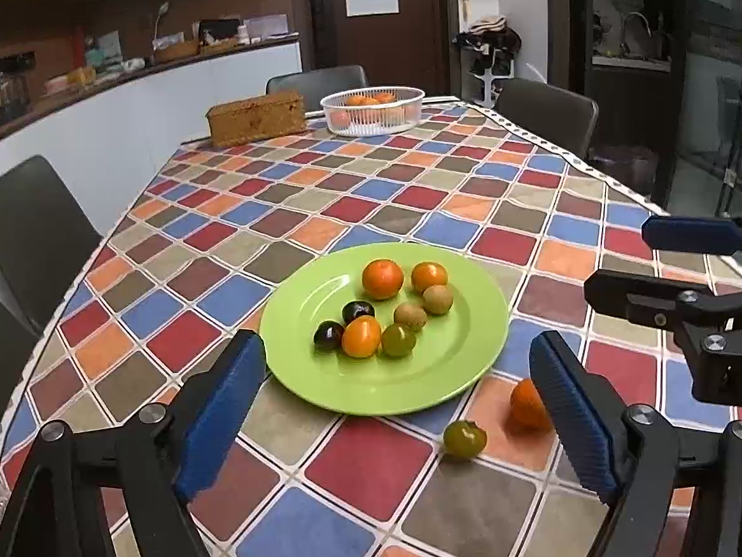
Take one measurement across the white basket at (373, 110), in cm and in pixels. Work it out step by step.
Actual size ≈ 23.5 cm
Edges: (324, 115), (421, 107)
Size in pixels = √((421 − 324)² + (115 − 107)²) = 97 px
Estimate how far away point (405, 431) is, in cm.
25.4
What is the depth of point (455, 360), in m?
0.295
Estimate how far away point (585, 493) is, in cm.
19.1
